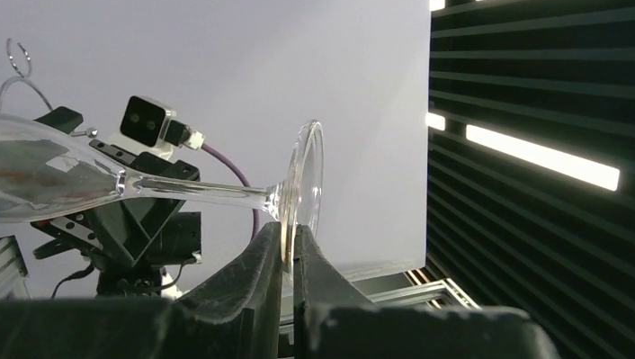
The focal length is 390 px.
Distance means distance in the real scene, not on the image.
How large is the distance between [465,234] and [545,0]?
1.667 m

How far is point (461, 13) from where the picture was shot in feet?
8.657

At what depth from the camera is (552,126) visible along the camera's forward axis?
6.802 feet

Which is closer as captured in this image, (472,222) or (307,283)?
(307,283)

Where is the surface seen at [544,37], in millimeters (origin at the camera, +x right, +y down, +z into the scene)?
(1159, -726, 2025)

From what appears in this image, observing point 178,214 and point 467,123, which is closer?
point 178,214

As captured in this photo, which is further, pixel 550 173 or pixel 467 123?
pixel 467 123

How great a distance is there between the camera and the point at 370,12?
0.811m

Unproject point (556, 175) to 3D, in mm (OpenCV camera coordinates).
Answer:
(1255, -23, 2079)

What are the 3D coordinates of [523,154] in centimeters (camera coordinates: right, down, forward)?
(118.1, -14.4, 226.4)

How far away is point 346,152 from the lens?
89.7 centimetres

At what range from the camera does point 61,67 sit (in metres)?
0.688

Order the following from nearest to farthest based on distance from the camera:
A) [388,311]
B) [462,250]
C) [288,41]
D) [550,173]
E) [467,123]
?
[388,311]
[288,41]
[550,173]
[467,123]
[462,250]

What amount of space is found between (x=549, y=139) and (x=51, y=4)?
7.357 ft

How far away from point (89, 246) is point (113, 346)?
318 millimetres

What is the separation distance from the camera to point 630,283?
1.748m

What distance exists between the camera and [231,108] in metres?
0.797

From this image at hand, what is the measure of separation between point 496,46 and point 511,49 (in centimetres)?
11.8

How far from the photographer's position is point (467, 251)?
3.005 metres

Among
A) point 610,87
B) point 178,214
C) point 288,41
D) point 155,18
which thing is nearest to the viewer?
point 178,214

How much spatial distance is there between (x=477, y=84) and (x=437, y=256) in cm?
156.7

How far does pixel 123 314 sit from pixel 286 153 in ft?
2.727

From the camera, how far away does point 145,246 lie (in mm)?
292
